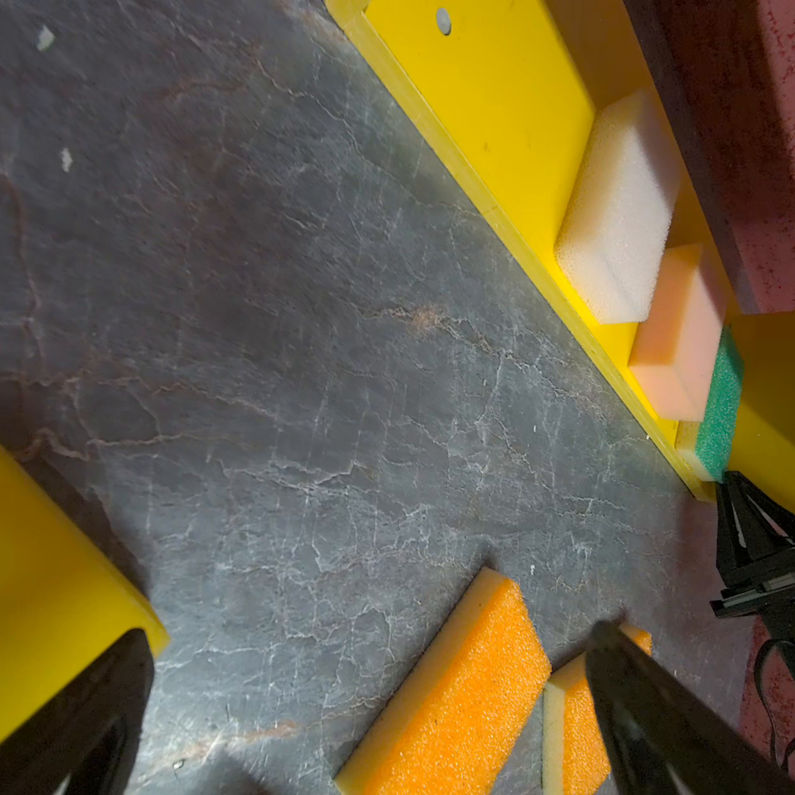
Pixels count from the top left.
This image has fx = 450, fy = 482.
Q: For an observer opposite the camera and looking at it, does the orange sponge at (x=438, y=741) appear to the left of the green-topped rectangular foam sponge at (x=703, y=440)?
A: no
Q: Would nudging the green-topped rectangular foam sponge at (x=703, y=440) a little to the left in the camera's view make the gap between the green-topped rectangular foam sponge at (x=703, y=440) and the gripper larger or smaller?
A: smaller
Q: In a Cartesian frame with y pointing up over the image, would subtracting the y of the orange sponge at (x=438, y=741) from the y of the green-topped rectangular foam sponge at (x=703, y=440) give a negative or positive number?
A: positive
Q: A list sorted from nearest to farthest from the camera puts the orange sponge at (x=438, y=741) before the green-topped rectangular foam sponge at (x=703, y=440). Is that order wrong or correct?
A: correct
